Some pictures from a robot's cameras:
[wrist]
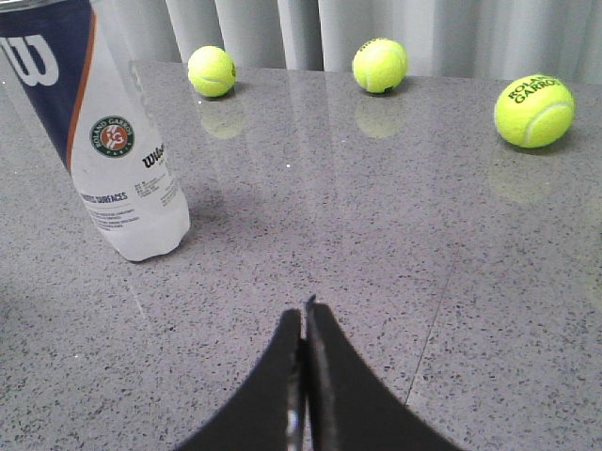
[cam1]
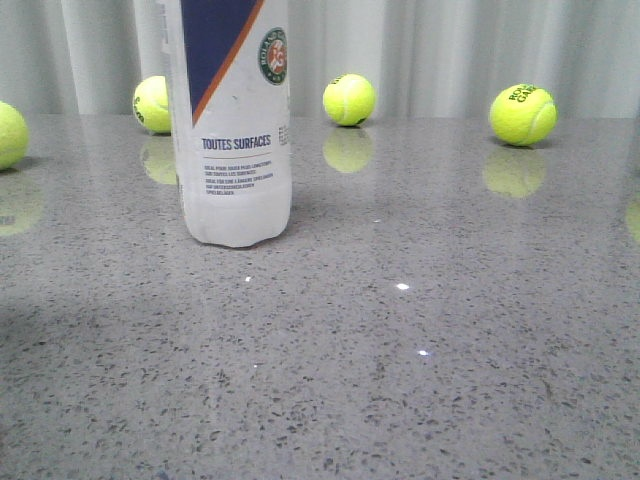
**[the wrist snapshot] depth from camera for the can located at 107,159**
32.1 centimeters

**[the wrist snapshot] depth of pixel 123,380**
29.7 centimeters

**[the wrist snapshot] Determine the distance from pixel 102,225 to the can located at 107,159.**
5.9 centimeters

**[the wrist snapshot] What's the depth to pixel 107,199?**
33.9 centimeters

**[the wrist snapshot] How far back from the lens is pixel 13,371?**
31.3 centimeters

